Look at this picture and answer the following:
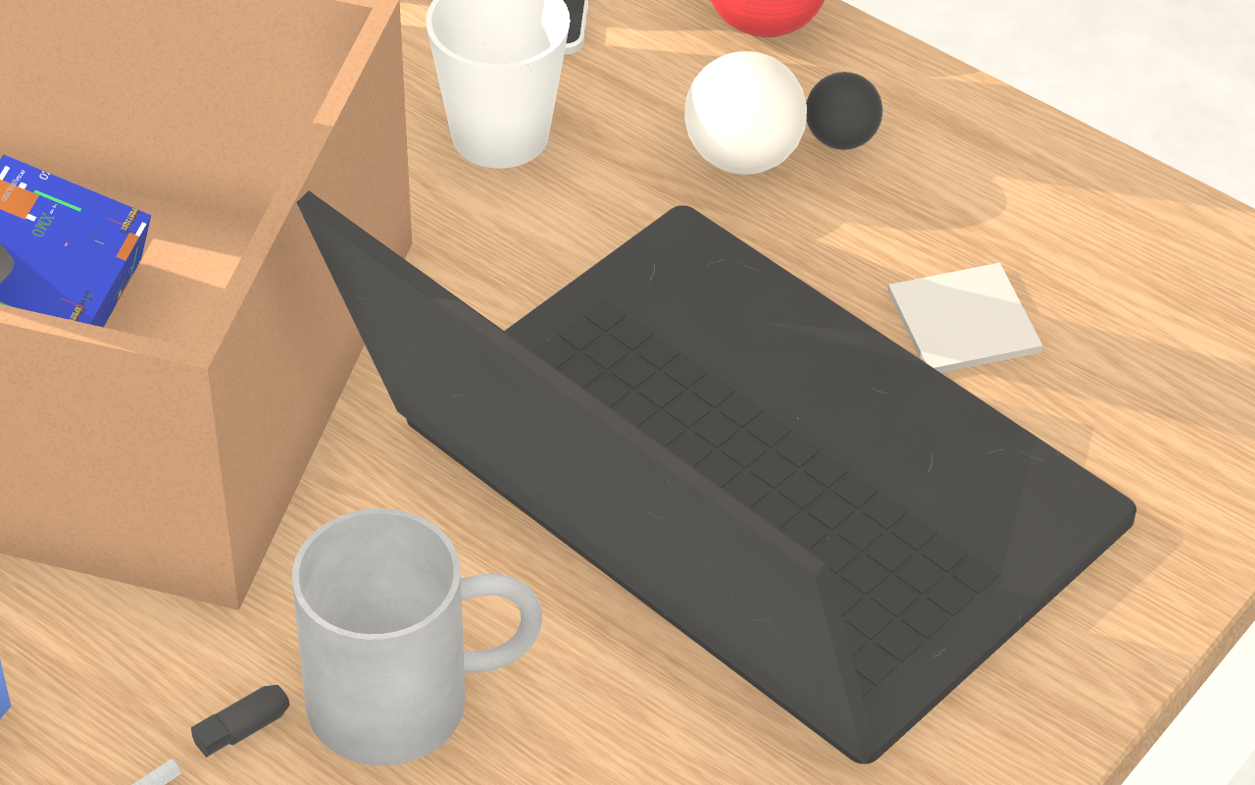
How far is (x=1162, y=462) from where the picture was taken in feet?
4.867

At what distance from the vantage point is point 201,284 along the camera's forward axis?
5.092 feet

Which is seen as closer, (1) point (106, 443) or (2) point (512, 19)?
(1) point (106, 443)

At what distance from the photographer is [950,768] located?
135.5 cm

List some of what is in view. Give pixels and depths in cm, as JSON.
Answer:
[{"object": "laptop", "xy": [770, 427], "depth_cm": 147.7}]

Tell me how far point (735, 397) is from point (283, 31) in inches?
11.52

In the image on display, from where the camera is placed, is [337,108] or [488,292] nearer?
[337,108]

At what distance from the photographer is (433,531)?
1.322 metres

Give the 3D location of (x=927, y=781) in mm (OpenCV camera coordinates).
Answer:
(137, 178, 1350)

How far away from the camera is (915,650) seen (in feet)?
4.545

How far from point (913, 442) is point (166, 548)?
1.227ft

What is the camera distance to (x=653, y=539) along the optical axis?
1318mm

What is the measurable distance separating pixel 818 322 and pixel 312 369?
26.9cm

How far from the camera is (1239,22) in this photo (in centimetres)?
307.7

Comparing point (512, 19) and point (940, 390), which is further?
point (512, 19)

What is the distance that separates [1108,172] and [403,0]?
16.52 inches

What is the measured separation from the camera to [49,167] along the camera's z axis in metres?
1.600

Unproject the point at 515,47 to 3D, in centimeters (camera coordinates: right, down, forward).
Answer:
(-6.2, -19.1, 162.8)
